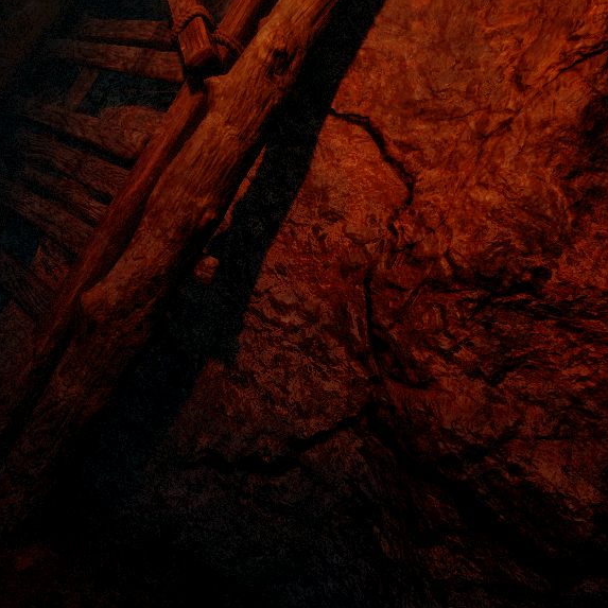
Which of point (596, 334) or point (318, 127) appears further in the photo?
point (318, 127)

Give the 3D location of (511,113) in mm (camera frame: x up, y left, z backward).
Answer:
(970, -1059, -1723)

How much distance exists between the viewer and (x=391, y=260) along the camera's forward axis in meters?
2.06

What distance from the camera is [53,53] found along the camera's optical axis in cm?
347

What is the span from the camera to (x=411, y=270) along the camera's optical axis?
6.35 feet

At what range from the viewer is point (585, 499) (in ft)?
4.75

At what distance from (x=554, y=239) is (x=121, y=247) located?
2.34m

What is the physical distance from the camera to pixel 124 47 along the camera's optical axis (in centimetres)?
295

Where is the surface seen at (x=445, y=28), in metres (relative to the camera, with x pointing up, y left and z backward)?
(1.82, -0.93, -2.24)

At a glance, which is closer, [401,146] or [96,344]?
[96,344]

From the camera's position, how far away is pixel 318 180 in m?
2.41

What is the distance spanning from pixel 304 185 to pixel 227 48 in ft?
3.06

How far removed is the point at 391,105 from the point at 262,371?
200cm

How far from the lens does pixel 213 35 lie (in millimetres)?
2091

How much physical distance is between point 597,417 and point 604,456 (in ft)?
0.52

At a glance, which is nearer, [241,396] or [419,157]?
[419,157]

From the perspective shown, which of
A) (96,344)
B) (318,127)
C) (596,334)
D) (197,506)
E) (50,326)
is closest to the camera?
(596,334)

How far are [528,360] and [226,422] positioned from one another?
73.4 inches

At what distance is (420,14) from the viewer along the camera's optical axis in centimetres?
234

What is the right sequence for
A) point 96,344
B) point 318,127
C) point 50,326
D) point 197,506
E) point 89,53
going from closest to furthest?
point 96,344 < point 50,326 < point 197,506 < point 318,127 < point 89,53

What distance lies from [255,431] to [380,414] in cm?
85

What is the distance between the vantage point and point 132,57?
286cm

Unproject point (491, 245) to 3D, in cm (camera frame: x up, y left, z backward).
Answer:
(27, -89, -160)
